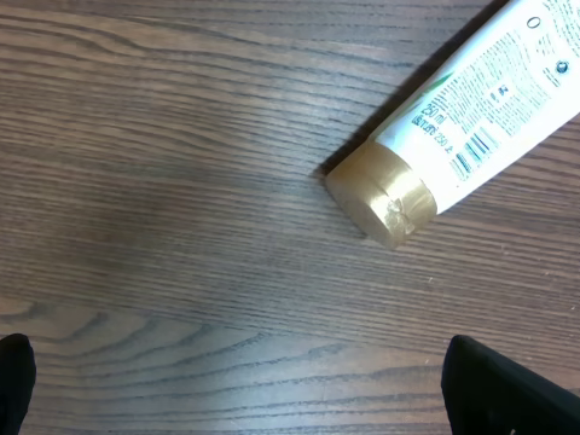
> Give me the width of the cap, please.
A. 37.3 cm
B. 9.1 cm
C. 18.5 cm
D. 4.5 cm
D
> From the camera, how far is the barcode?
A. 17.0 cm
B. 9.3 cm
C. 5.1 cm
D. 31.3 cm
A
